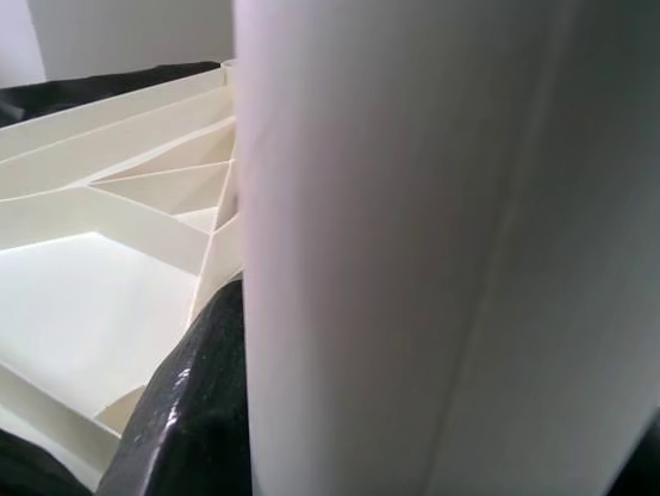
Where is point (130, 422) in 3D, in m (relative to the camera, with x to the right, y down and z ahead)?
(-0.025, 0.022, 0.060)

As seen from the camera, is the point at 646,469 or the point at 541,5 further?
the point at 646,469

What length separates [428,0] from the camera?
0.136 feet

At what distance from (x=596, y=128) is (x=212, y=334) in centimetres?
5.2

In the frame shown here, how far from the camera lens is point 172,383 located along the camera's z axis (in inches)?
2.40

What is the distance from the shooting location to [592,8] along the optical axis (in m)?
0.04

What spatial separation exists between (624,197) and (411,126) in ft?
0.07

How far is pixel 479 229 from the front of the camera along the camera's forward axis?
0.05m

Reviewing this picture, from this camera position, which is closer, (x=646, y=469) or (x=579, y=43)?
(x=579, y=43)

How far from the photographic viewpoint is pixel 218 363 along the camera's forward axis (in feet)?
0.21

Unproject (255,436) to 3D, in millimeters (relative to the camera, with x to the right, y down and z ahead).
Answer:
(-9, 24, 62)

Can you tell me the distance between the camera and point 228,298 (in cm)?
7.1

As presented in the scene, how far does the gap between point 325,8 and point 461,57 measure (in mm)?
14

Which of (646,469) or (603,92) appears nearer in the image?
(603,92)

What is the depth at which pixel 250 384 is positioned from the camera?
62 mm

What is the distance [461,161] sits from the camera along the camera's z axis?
0.151ft

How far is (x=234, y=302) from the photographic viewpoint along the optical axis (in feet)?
0.23

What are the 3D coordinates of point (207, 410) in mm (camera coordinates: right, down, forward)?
(-15, 19, 58)

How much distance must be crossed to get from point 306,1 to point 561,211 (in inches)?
1.27
